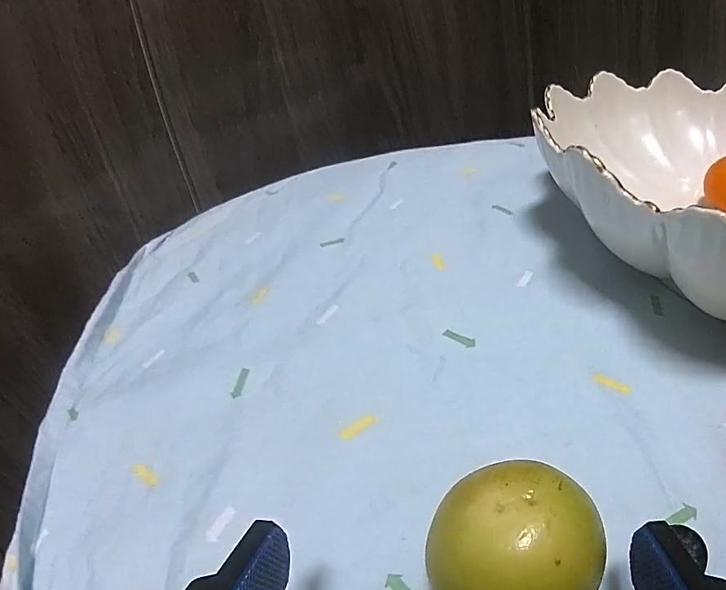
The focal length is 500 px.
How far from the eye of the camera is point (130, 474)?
0.19m

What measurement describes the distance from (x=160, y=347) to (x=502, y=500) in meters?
0.21

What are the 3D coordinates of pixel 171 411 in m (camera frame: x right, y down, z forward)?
(-0.088, 0.048, 0.212)

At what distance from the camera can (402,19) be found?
47.1 centimetres

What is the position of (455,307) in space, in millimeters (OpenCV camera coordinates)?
(42, 6, 228)

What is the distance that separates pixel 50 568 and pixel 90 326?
0.17 metres

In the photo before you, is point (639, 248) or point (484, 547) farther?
point (639, 248)

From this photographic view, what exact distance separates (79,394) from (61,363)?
0.733 feet

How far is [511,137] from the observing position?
24.44 inches

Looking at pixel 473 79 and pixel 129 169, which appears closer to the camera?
pixel 129 169

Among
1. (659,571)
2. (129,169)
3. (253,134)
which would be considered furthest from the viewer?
(253,134)

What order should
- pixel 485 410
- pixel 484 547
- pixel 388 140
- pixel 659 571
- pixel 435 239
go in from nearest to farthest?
pixel 659 571
pixel 484 547
pixel 485 410
pixel 435 239
pixel 388 140

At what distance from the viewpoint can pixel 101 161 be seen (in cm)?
37.5

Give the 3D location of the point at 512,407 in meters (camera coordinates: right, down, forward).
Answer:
(0.055, 0.041, 0.175)

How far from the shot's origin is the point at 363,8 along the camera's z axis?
1.455ft

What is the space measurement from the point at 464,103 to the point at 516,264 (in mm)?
383

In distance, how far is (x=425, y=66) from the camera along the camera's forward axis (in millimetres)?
511

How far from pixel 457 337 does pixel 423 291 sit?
3.9 centimetres

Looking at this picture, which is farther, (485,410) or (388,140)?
(388,140)

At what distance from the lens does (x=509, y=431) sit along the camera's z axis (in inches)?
6.57

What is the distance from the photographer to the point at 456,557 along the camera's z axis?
4.00 inches

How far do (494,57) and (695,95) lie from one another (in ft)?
0.99

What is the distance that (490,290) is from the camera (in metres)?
0.23
